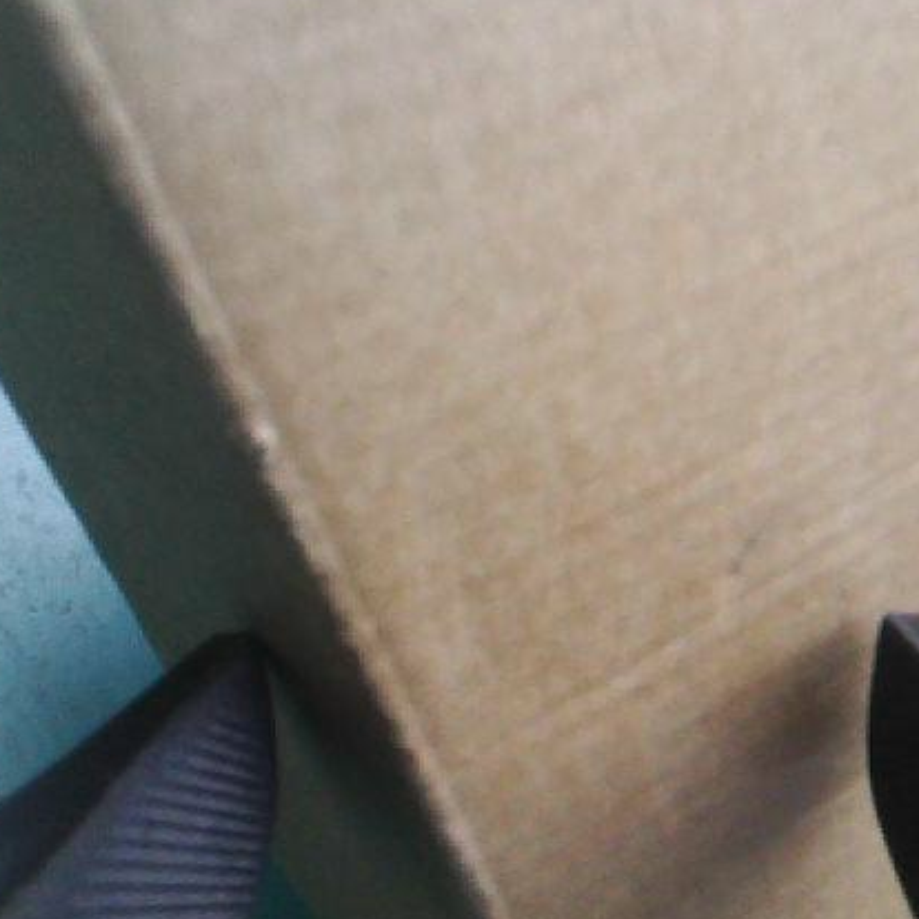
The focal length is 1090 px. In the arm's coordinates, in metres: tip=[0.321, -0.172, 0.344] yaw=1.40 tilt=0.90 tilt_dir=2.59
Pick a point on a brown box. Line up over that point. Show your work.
Brown box: pixel (638, 338)
Spot straight below the gripper: (576, 704)
Error right in the picture ≈ -0.010 m (measured parallel to the ground, though from here the point appears right of the landing spot)
Error up in the picture ≈ 0.026 m
Picture right, in the arm's axes = (cos(yaw), sin(yaw)) = (cos(1.40), sin(1.40)) = (0.170, 0.985)
Picture up, in the arm's axes = (-sin(yaw), cos(yaw)) = (-0.985, 0.170)
Move = error right * picture right + error up * picture up = -0.010 * (0.170, 0.985) + 0.026 * (-0.985, 0.170) = (-0.027, -0.005) m
New position = tip + move = (0.321, -0.172) + (-0.027, -0.005) = (0.294, -0.177) m
Length of the move = sqrt((-0.027)^2 + (-0.005)^2) = 0.027 m
Lined up before the move (within 0.02 m)? 0.027 >= 0.02, so no
